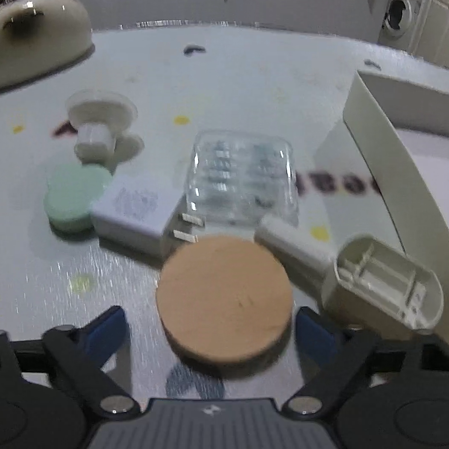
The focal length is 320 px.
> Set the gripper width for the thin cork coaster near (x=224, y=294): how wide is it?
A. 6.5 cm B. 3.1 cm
A.
